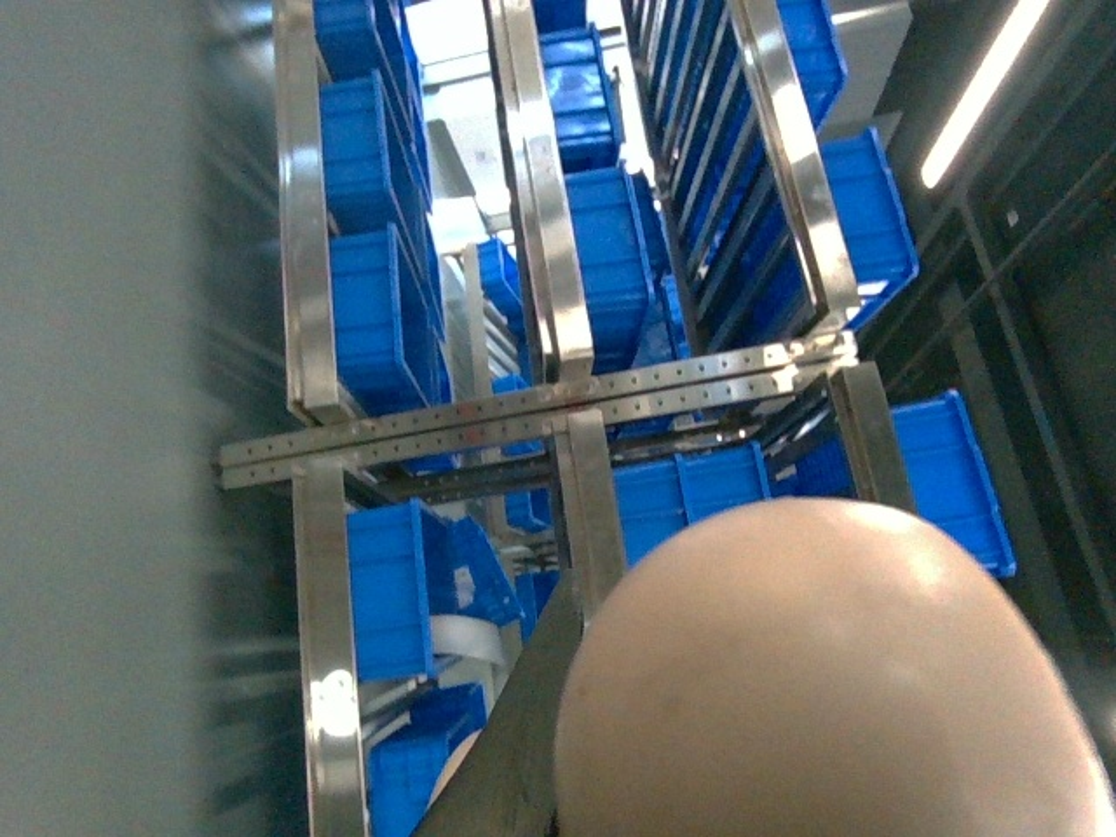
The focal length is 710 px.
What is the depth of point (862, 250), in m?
1.495
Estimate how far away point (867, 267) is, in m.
1.489
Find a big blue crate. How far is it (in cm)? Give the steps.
Location: (579, 86)
Edges: (552, 105), (613, 93)
Span in pixels = √((613 − 552)² + (105 − 93)²) = 62 px
Physical span ≈ 15.0 cm
Distance from the camera = focal length × physical span / span in pixels = 710 × 15.0 / 62 = 171.8 cm
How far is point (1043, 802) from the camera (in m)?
0.064
